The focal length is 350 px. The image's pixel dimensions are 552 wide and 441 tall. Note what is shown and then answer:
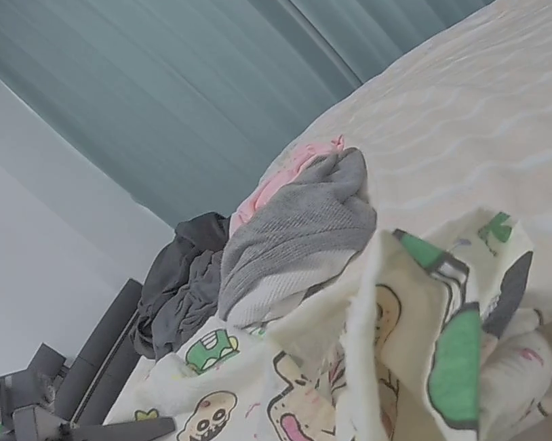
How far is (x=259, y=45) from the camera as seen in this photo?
5.106ft

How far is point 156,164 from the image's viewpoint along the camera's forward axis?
2.31 m

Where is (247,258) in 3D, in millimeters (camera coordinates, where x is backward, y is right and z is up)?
(-317, -26, -33)

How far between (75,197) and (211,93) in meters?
1.29

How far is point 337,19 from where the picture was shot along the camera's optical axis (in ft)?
4.47

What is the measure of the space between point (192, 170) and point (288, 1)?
1.15m

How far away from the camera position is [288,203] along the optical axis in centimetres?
35.9

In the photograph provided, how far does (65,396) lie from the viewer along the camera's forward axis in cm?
186.0

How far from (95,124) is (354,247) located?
2.41 metres

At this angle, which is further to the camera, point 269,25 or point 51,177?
point 51,177

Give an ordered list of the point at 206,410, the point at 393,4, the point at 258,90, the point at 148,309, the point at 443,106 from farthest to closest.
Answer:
the point at 258,90 > the point at 393,4 > the point at 148,309 > the point at 443,106 > the point at 206,410

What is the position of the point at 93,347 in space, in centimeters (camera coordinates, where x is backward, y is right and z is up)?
(-204.7, -116.7, -71.6)

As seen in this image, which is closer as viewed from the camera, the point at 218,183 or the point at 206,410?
the point at 206,410

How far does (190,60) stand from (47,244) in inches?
60.85

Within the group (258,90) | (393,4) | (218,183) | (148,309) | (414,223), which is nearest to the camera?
(414,223)

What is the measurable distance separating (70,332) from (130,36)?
1.82 m

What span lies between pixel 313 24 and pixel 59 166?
1.95 m

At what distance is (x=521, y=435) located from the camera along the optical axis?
9.0 cm

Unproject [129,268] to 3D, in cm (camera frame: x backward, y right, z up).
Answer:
(-246.7, -103.2, -29.6)

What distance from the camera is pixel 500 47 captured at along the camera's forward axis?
1.561 feet

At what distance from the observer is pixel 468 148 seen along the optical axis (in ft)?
0.95

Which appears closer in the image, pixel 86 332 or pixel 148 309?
pixel 148 309

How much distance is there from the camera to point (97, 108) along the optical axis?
2.18 metres
